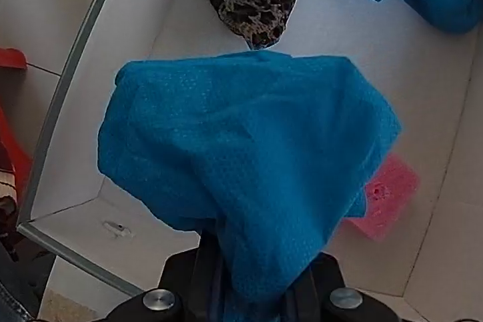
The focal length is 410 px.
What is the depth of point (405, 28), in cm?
24.6
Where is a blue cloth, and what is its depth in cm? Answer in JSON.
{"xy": [257, 148], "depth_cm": 8.8}
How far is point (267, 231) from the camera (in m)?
0.086
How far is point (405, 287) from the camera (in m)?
0.232
